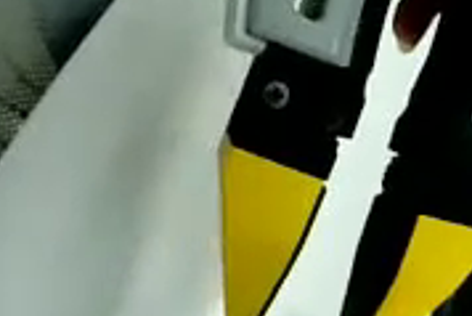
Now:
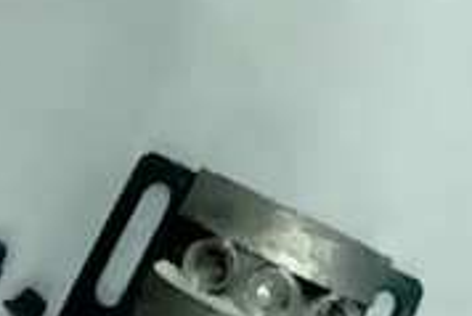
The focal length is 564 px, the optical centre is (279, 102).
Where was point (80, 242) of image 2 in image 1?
out of view
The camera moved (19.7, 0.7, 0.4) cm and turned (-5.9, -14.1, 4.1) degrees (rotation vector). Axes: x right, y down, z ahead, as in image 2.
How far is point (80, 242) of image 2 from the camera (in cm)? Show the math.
Same point in image 1: out of view, so can't triangulate
Depth by eye: about 22.6 cm
